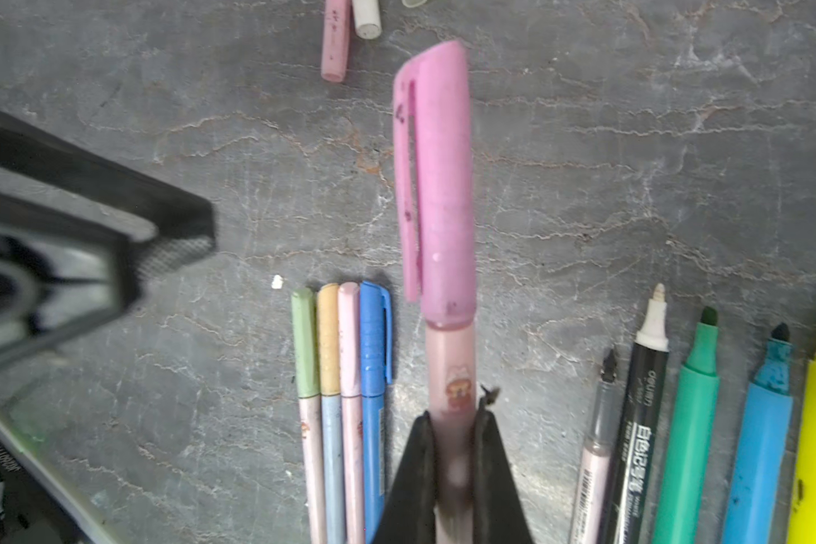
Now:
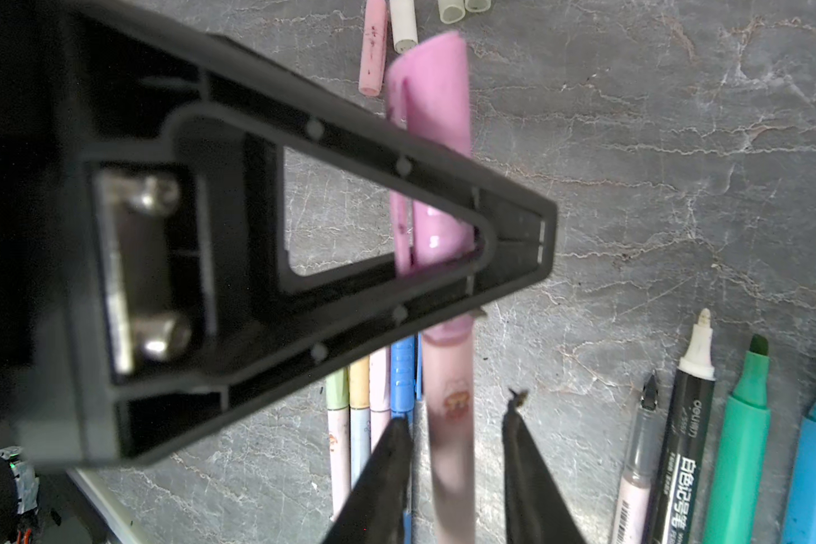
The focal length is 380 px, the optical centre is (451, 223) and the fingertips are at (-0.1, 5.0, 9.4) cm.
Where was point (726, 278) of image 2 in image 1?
[680, 254]
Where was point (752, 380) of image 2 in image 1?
[703, 349]
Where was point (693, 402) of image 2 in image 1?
[648, 373]
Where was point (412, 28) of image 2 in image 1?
[374, 12]
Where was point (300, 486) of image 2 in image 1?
[274, 474]
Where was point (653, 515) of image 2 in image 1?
[613, 481]
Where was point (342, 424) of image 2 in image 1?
[314, 412]
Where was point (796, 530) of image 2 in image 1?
[741, 486]
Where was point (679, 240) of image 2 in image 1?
[636, 219]
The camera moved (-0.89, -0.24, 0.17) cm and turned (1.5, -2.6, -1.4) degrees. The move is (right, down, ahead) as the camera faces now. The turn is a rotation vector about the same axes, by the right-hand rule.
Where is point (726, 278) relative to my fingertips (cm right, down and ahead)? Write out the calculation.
In image 1: (680, 254)
Lens distortion: small
Without the rotation = (680, 254) rotated by (-1.5, 2.6, 1.4) degrees = (704, 271)
Parallax in x = 704 − 726 = -22 px
Pixels from centre = 704 − 451 = 253 px
Depth = (focal length × move right − pixels from centre × move ahead) / parallax = (380 × (-0.89) − 253 × 0.17) / (-22) = (-338.2 − 43.01) / (-22) = -381.21 / (-22) = 17.3 cm
Right of the camera = (x − centre x) × depth / focal length = (726 − 451) × 17.3 / 380 = 12.5 cm
Down from the camera = (y − centre y) × depth / focal length = (278 − 223) × 17.3 / 380 = 2.5 cm
From the fingertips = (right, down, depth) − fingertips = (12.5, 2.5, 17.3) − (-0.1, 5.0, 9.4) = (12.6, -2.5, 7.9) cm
Is that point where the fingertips would close? no
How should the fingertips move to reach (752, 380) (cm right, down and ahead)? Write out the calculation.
In image 1: (703, 349)
Lens distortion: small
Without the rotation = (703, 349) rotated by (-1.5, 2.6, 1.4) degrees = (728, 371)
Parallax in x = 728 − 752 = -24 px
Pixels from centre = 728 − 451 = 277 px
Depth = (focal length × move right − pixels from centre × move ahead) / parallax = (380 × (-0.89) − 277 × 0.17) / (-24) = (-338.2 − 47.09) / (-24) = -385.29 / (-24) = 16.1 cm
Right of the camera ≈ 12.8 cm
Down from the camera ≈ 6.2 cm
From the fingertips = (right, down, depth) − fingertips = (12.8, 6.2, 16.1) − (-0.1, 5.0, 9.4) = (12.9, 1.2, 6.7) cm
Is that point where the fingertips would close? no
